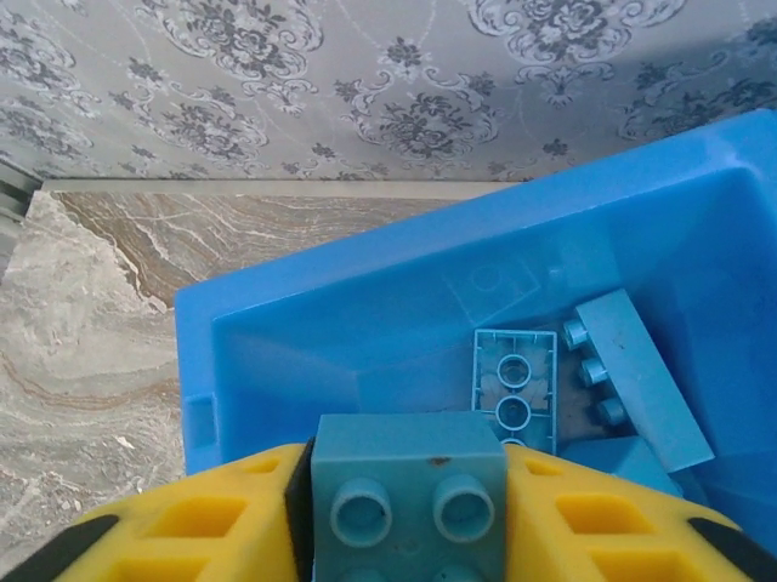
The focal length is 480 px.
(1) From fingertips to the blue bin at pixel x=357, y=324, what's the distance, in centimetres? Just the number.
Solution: 6.3
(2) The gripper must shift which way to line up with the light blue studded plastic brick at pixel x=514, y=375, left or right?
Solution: right
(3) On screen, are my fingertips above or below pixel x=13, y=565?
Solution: above
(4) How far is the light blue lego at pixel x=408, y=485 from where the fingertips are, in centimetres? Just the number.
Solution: 1.9
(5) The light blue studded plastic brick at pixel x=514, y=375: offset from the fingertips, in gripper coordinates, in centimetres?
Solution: right: 4.5, down: 3.8, forward: 8.6
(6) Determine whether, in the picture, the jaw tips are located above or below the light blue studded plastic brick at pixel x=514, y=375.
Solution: below
